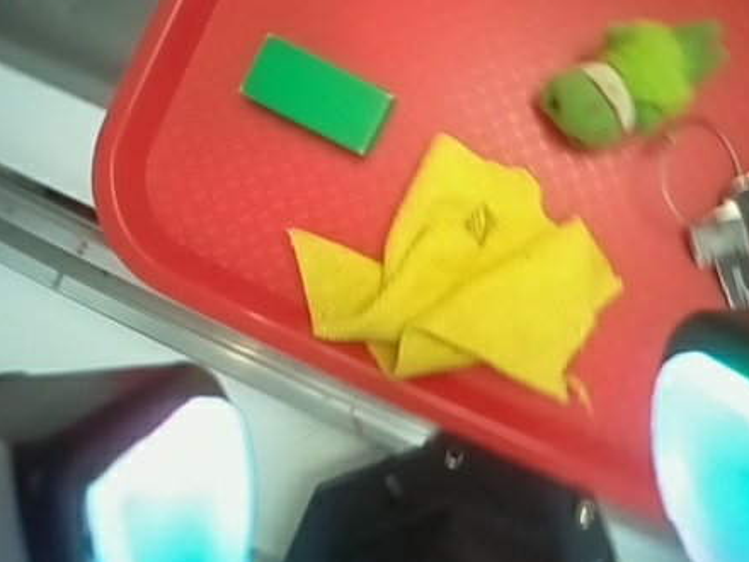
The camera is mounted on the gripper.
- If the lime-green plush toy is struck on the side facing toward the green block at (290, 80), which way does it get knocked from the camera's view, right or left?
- Right
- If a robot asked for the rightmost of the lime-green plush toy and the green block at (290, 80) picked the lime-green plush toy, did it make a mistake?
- No
